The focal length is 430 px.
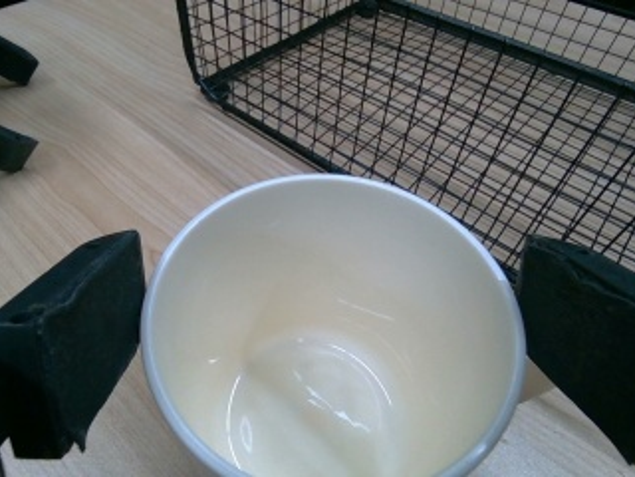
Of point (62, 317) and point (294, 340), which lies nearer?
point (62, 317)

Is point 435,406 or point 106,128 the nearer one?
point 435,406

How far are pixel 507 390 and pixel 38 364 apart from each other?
0.080m

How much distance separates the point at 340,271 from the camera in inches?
4.81

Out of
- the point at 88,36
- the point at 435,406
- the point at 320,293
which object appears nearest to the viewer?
the point at 435,406

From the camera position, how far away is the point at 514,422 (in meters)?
0.171

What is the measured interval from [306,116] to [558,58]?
15.6cm

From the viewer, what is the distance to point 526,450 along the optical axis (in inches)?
6.48

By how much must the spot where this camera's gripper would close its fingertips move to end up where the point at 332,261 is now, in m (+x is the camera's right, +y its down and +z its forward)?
(0.002, -0.002, 0.008)

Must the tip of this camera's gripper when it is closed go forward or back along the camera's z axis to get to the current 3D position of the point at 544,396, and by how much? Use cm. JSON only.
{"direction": "forward", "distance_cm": 6.6}

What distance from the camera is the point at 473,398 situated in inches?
3.72

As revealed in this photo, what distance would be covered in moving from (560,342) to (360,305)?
2.18 inches

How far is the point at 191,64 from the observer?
10.81 inches

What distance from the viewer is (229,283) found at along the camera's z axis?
0.111 m

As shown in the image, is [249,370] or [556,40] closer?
[249,370]

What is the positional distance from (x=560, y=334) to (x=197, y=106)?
266 mm

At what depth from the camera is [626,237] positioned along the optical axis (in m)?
0.236

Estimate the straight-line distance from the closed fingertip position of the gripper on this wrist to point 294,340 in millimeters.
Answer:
34

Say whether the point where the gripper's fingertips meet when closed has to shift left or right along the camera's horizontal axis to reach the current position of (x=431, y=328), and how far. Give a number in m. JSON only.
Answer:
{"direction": "right", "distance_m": 0.027}

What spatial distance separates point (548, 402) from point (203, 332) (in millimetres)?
146

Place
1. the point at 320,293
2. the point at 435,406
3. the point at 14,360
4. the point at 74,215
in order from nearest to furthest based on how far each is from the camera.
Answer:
the point at 14,360
the point at 435,406
the point at 320,293
the point at 74,215

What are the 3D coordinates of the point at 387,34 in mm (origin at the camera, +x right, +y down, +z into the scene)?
(59, -173, 370)

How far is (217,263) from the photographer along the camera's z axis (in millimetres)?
104

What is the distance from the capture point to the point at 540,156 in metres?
0.276

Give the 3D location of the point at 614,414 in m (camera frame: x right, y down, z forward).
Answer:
(0.048, 0.028, 0.072)

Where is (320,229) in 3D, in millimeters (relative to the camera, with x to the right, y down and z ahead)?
(1, -2, 114)

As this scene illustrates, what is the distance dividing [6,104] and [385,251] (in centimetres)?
29.8
